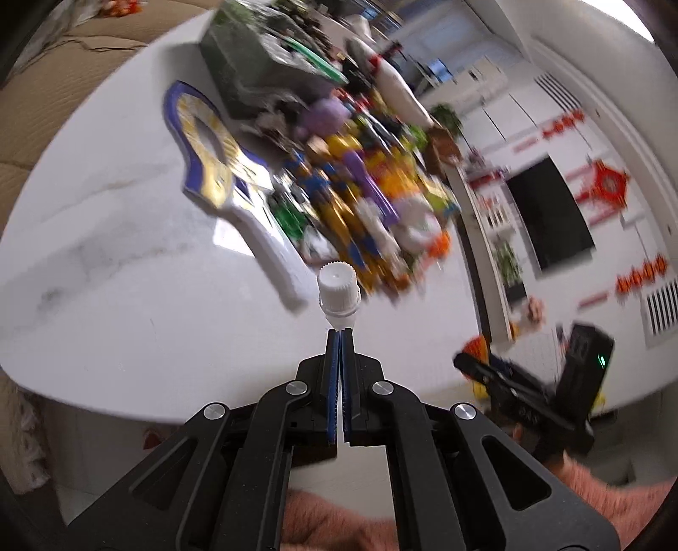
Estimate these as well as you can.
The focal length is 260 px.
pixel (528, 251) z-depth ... 7 feet
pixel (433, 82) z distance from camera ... 10 feet
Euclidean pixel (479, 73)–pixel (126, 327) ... 14 feet
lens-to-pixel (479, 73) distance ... 8 feet
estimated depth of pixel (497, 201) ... 8 feet
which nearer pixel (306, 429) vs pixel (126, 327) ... Pixel (306, 429)
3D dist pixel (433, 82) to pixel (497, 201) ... 8 feet
